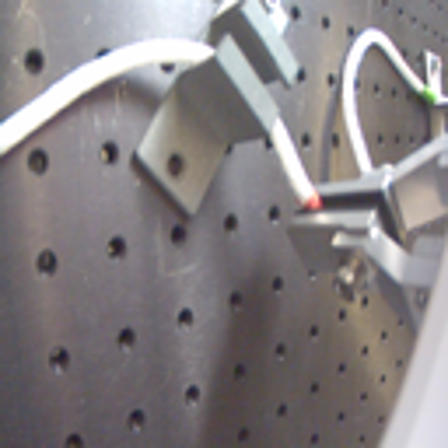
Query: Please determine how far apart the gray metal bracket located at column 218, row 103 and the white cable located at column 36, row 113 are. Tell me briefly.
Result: That's roughly 2.4 in.
